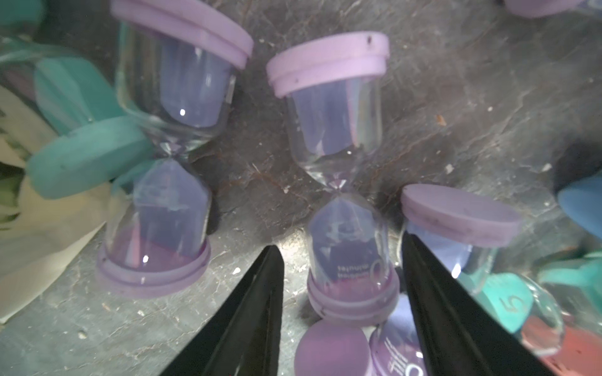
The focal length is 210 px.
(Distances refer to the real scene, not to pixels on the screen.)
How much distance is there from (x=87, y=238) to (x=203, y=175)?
6.2 cm

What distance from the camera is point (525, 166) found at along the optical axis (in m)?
0.106

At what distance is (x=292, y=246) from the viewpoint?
0.361ft

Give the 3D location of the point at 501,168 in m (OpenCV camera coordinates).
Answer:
(0.100, -0.006, 0.105)

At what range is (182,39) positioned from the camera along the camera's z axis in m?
0.062

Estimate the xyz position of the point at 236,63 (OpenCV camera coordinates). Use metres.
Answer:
(-0.023, -0.039, 0.073)

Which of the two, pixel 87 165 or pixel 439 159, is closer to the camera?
pixel 87 165

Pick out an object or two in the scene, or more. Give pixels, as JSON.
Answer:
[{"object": "purple hourglass", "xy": [335, 123]}]

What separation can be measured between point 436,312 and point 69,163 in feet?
0.423

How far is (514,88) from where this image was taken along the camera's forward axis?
97 mm

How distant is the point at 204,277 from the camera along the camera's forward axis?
111 millimetres

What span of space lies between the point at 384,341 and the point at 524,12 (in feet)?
0.461

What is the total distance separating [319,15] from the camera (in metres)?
0.087

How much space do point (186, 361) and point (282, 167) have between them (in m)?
0.072

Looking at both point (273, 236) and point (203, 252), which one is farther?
point (273, 236)

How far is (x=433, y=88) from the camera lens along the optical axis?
95mm

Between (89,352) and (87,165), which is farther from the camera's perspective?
(89,352)

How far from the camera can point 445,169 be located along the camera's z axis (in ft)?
0.339
